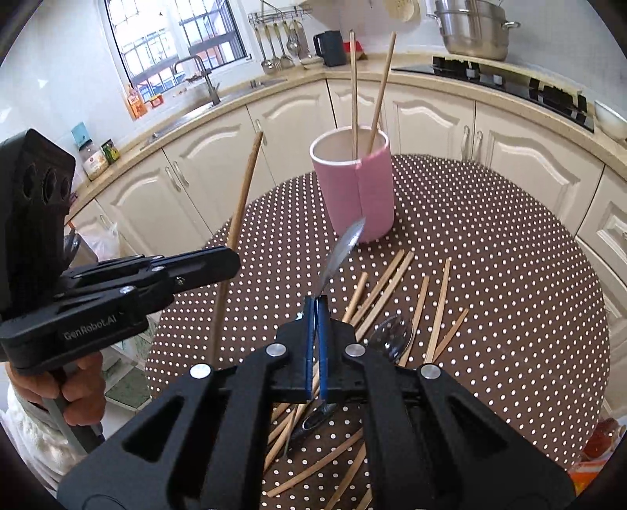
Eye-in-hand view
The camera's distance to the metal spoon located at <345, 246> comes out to 130 mm.
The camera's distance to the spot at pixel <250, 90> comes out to 1112 mm.
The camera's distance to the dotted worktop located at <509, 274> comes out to 195 mm.
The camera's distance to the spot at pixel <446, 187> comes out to 314 mm.
